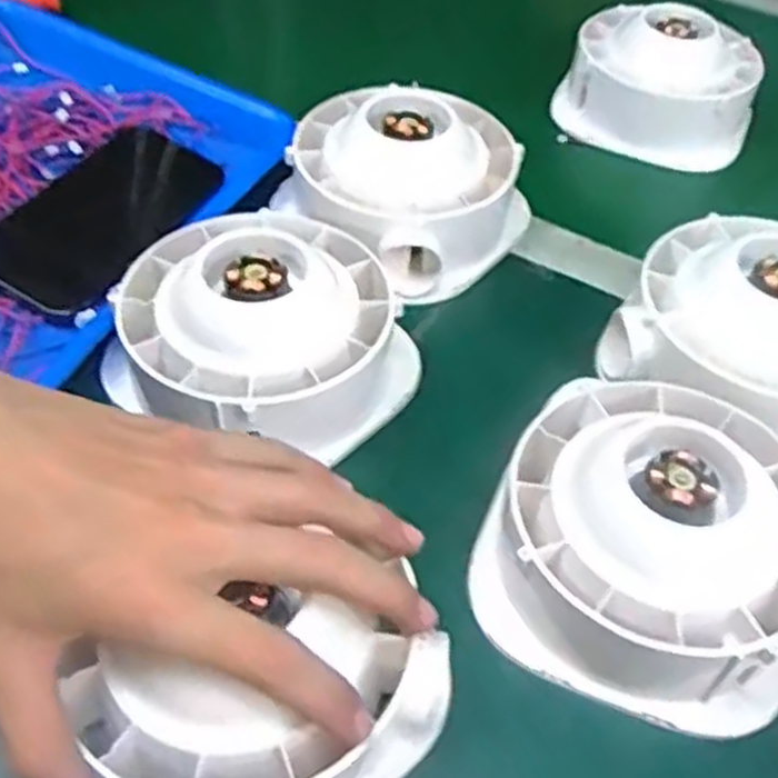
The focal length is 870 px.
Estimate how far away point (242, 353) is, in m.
0.384
